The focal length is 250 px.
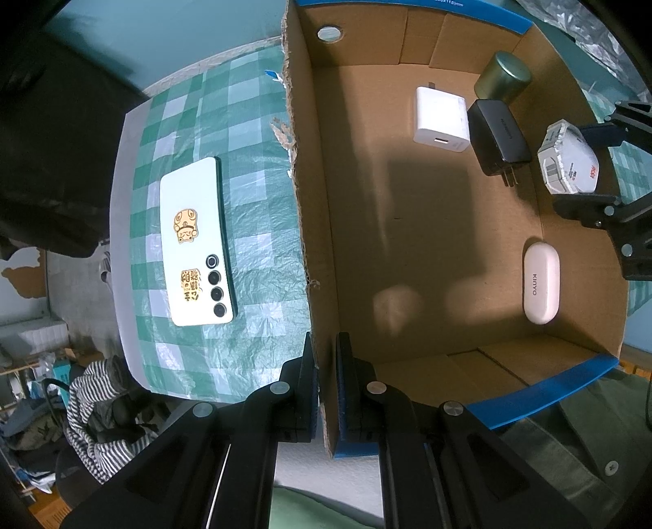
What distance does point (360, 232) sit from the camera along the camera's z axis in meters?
0.20

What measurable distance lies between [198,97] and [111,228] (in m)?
0.20

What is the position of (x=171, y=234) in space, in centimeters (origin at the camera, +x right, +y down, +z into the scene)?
(-15.2, -3.9, 21.4)

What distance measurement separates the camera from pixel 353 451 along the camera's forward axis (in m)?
0.10

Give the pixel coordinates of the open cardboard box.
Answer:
(314, 212)

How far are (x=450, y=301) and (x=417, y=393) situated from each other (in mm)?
90

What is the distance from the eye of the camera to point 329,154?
0.20m

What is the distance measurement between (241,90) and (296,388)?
28.1 centimetres

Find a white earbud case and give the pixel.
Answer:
[540,281]

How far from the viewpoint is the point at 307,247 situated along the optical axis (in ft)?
0.32

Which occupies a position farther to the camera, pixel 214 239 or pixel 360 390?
pixel 214 239

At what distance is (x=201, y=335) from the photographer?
22.0 cm

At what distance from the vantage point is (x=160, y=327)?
8.89 inches

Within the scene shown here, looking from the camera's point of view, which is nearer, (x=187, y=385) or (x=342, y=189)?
(x=342, y=189)

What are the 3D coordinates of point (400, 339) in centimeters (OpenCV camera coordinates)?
(6.4, 5.5, 19.9)

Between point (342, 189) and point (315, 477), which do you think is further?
point (315, 477)

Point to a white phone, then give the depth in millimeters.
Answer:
[196,242], 211 millimeters

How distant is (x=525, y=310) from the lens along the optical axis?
0.566ft

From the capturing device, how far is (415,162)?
192 mm

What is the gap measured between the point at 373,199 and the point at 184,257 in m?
0.18
